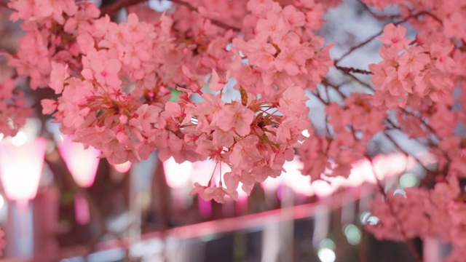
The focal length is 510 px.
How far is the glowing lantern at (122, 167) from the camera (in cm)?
339.3
